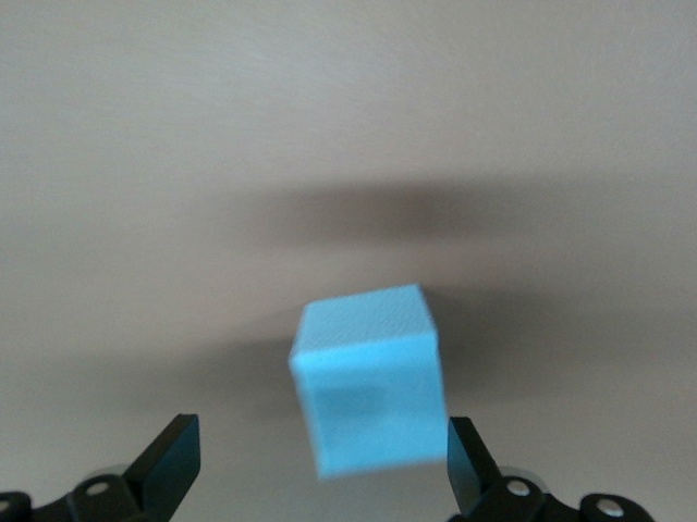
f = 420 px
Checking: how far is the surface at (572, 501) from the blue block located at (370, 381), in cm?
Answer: About 19.4 cm apart.
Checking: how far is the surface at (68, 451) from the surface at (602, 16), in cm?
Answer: About 35.7 cm apart.
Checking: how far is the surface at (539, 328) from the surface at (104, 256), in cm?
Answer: About 22.9 cm apart.
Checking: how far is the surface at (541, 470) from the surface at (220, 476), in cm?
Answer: About 19.5 cm apart.
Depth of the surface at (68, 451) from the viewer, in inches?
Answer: The surface at (68, 451) sits about 9.7 in away.
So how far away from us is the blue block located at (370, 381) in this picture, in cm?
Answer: The depth is 16.5 cm.
